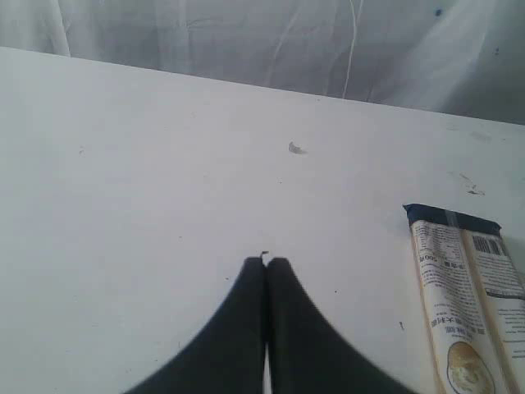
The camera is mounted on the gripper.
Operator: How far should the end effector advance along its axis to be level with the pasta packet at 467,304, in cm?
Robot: 16.4
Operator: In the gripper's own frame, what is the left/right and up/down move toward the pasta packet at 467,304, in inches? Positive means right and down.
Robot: 6.3, 5.2
